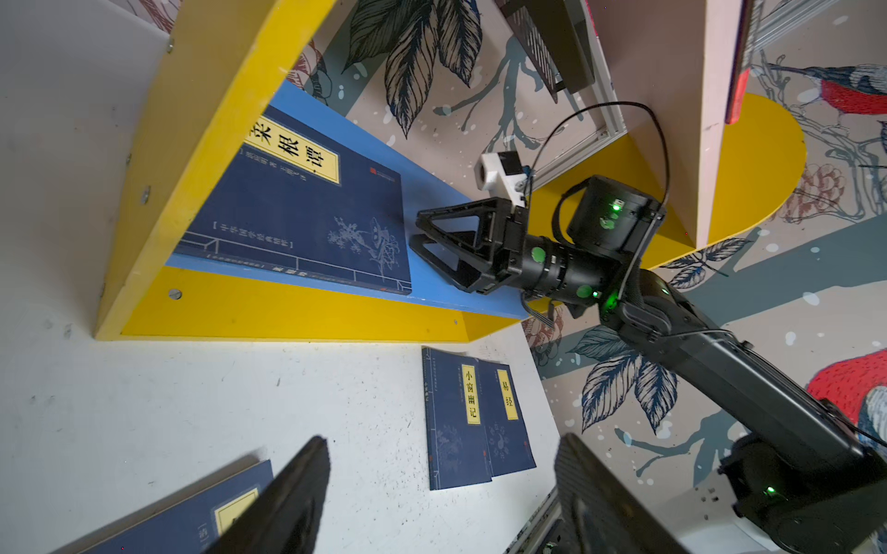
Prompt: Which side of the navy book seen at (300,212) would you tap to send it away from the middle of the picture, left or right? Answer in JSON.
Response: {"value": "right"}

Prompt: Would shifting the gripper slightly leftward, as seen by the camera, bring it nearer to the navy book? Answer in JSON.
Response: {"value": "yes"}

